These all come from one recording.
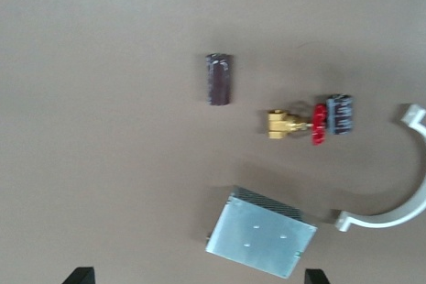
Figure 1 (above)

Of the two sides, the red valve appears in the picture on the right.
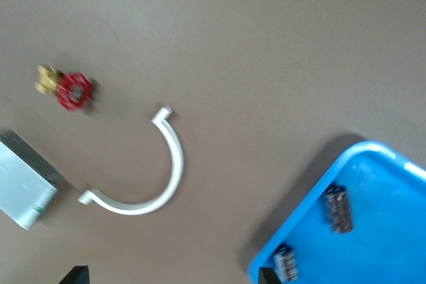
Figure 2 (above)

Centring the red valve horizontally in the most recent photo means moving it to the right.
